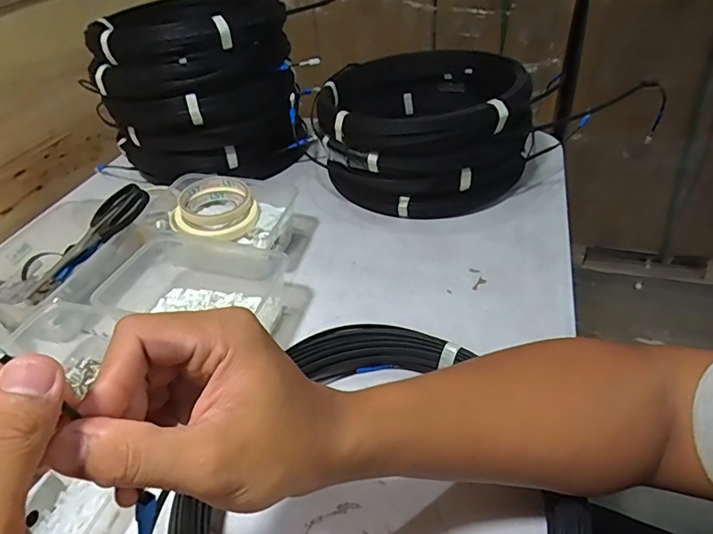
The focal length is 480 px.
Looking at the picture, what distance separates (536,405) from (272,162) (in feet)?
1.831

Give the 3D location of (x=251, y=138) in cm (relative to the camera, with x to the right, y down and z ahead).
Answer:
(-15.0, -18.4, 68.9)

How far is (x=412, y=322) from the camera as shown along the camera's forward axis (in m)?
0.508

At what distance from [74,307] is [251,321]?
337 mm

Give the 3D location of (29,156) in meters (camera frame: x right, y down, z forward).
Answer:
(-0.556, -0.188, 0.818)

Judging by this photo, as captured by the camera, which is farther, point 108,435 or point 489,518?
point 489,518

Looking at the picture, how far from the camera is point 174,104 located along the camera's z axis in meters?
0.621

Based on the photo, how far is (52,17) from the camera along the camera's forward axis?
829mm

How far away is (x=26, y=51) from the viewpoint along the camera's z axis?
31.27 inches

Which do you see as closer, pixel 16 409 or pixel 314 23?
pixel 16 409

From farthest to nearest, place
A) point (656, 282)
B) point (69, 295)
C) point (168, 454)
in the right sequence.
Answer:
point (656, 282), point (69, 295), point (168, 454)

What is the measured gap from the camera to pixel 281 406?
0.209 metres

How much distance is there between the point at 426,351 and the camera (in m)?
0.434

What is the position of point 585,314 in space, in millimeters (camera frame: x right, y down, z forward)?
(672, 141, 1415)

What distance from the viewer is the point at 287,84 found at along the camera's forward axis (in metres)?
0.709

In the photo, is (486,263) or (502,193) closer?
(486,263)

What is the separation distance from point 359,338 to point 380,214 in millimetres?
260

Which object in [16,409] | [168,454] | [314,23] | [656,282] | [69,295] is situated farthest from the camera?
[656,282]

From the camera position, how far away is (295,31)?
1.385 meters

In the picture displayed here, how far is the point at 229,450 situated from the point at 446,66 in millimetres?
684

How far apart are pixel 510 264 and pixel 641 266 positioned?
3.968 ft

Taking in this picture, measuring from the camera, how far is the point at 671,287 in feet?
4.893

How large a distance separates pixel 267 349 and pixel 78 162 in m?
0.878
